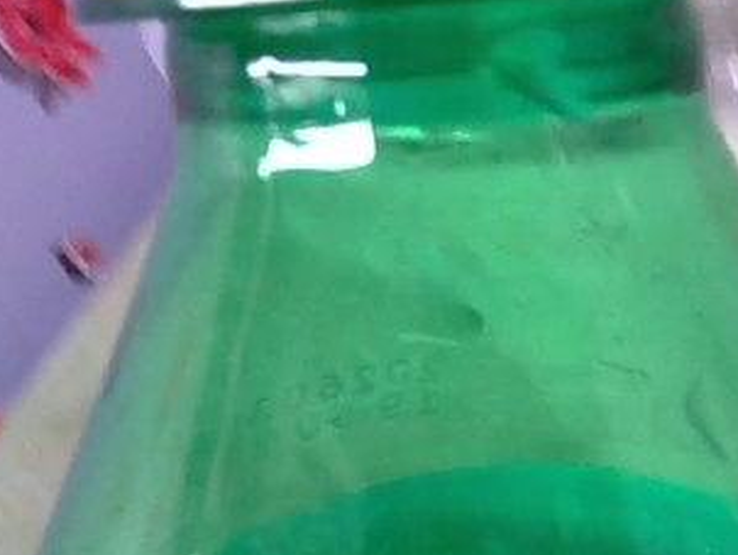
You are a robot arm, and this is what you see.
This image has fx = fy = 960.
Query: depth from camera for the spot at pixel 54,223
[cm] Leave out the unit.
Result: 82.3
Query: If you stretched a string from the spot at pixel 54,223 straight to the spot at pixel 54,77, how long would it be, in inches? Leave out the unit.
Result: 4.6
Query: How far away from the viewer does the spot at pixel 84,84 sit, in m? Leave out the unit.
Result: 0.823
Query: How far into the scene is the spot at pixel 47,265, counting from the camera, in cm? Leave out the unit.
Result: 82.5
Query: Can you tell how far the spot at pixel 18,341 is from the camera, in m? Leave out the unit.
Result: 0.814
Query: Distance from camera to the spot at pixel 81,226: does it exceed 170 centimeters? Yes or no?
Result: No
